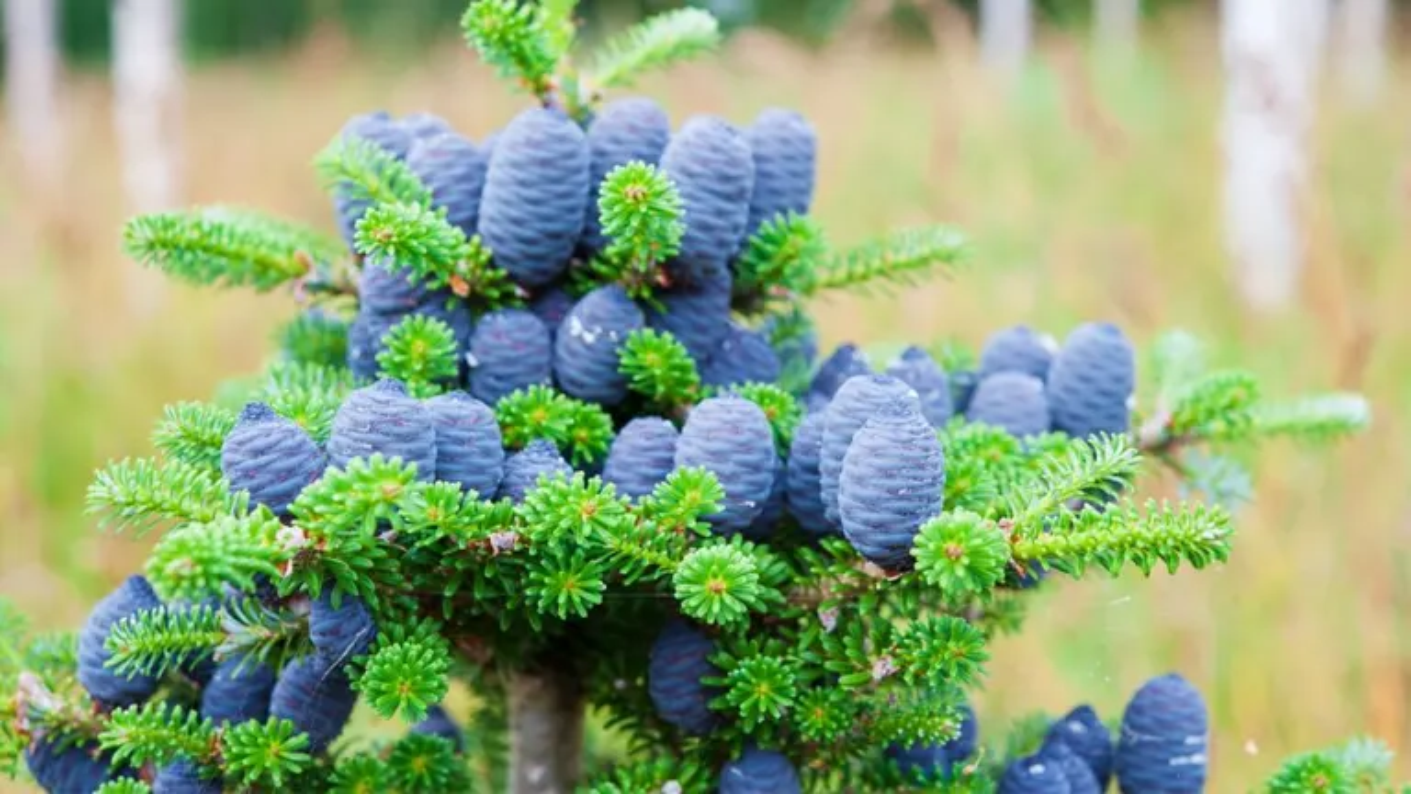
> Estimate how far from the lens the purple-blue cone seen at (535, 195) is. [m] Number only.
0.649
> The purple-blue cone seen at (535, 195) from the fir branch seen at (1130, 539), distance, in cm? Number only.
21.4
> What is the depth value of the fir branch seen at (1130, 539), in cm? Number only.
59.2
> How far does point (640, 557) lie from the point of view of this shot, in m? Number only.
0.606
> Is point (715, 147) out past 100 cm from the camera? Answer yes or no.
No.
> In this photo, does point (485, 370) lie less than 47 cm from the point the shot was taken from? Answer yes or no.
No.
